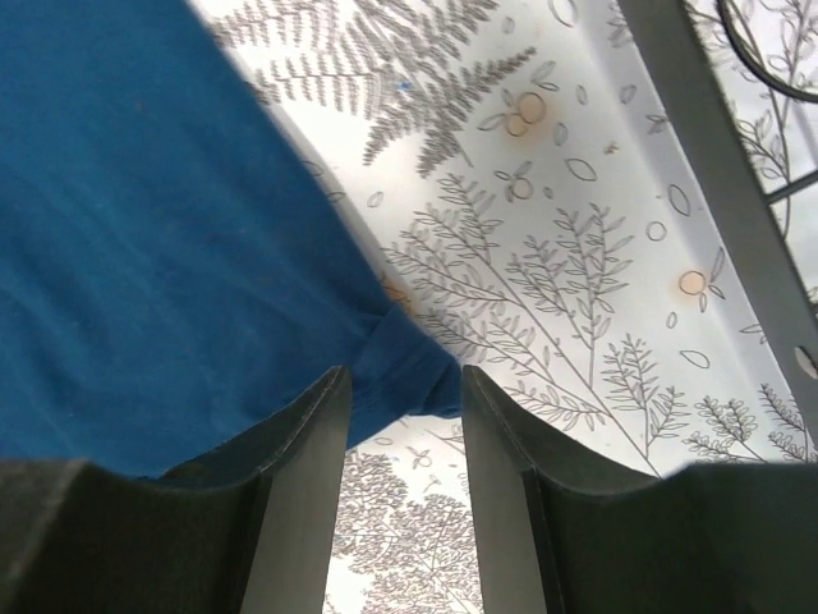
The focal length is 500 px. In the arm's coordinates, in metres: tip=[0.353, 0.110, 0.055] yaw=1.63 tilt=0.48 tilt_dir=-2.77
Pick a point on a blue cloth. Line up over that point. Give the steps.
Blue cloth: pixel (185, 280)
Where the gripper would land: (424, 317)
Error right in the picture ≈ -0.091 m
Error up in the picture ≈ 0.011 m
Picture right, in the arm's axes = (cos(yaw), sin(yaw)) = (cos(1.63), sin(1.63)) = (-0.059, 0.998)
Picture up, in the arm's axes = (-sin(yaw), cos(yaw)) = (-0.998, -0.059)
Move = error right × picture right + error up × picture up = -0.091 × (-0.059, 0.998) + 0.011 × (-0.998, -0.059) = (-0.006, -0.091) m
New position = tip + move = (0.353, 0.110) + (-0.006, -0.091) = (0.347, 0.019) m
Length of the move = √((-0.006)² + (-0.091)²) = 0.091 m
Lined up to begin with (within 0.02 m)? 0.091 ≥ 0.02, so no
